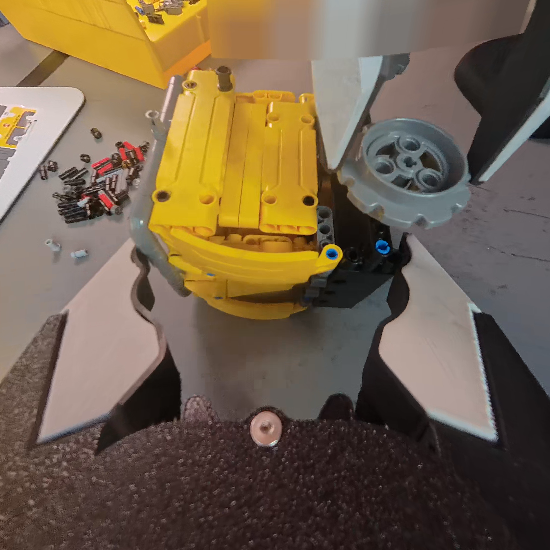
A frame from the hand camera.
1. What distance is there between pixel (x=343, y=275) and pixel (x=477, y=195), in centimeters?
16.1 centimeters
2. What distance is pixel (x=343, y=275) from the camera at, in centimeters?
11.5 centimeters
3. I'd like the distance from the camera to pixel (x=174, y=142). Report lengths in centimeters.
10.9 centimeters
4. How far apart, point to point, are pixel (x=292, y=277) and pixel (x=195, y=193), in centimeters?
5.0 centimeters
